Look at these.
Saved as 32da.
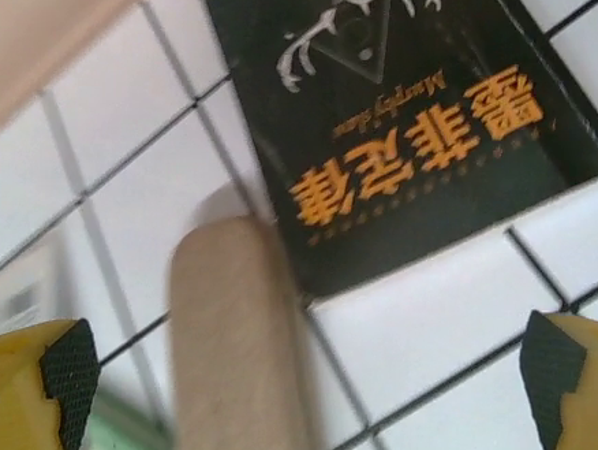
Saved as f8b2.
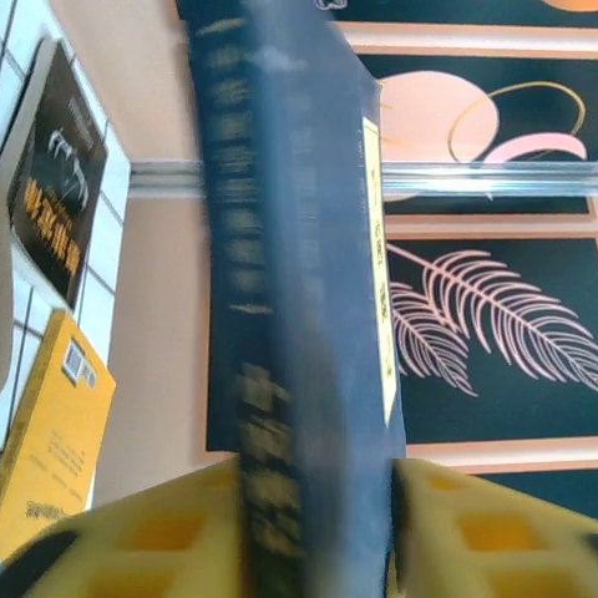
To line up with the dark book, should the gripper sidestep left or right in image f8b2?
Left
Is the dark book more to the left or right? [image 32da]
Right
